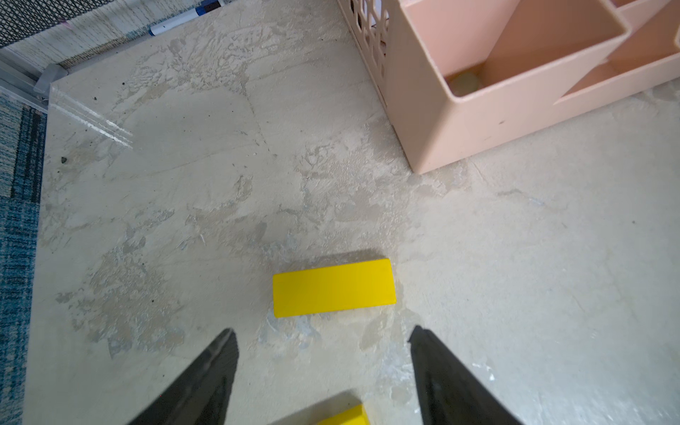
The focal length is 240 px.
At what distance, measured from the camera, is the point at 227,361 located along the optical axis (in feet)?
0.31

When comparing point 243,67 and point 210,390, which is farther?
point 243,67

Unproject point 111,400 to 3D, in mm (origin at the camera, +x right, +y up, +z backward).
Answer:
(-185, -151, -198)

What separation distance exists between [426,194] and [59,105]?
0.46 metres

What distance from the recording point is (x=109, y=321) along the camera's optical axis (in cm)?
21.7

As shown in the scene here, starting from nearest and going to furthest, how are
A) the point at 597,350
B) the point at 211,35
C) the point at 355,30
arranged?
the point at 597,350 → the point at 355,30 → the point at 211,35

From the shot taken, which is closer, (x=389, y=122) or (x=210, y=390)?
(x=210, y=390)

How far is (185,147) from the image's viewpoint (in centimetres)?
25.5

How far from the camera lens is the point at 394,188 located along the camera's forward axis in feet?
0.67

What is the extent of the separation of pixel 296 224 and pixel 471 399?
0.17 m

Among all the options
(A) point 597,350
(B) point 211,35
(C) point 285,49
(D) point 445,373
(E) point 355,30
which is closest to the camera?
(D) point 445,373

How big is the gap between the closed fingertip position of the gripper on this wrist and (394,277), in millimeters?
103

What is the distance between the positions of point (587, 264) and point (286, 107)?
0.27 meters

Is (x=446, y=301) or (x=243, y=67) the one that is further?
(x=243, y=67)

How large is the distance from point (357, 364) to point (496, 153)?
0.19m

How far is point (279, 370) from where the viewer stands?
183mm

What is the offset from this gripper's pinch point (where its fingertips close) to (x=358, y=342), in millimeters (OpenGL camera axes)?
(20, -44, -83)

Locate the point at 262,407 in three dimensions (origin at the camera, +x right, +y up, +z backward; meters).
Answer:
(-0.052, -0.140, -0.178)

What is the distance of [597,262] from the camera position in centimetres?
16.4

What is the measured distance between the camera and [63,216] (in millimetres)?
259

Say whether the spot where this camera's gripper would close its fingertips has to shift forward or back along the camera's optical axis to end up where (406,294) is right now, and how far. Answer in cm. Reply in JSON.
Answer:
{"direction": "forward", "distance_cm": 8.6}

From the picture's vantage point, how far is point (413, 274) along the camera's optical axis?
0.18 meters

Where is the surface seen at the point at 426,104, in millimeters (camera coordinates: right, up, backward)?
(53, 55, -135)

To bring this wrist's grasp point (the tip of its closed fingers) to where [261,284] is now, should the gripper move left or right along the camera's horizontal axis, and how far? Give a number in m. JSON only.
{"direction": "left", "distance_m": 0.061}

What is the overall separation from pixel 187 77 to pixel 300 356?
30.9 centimetres

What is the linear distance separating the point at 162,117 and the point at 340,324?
28.5cm

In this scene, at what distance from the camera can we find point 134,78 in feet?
0.98
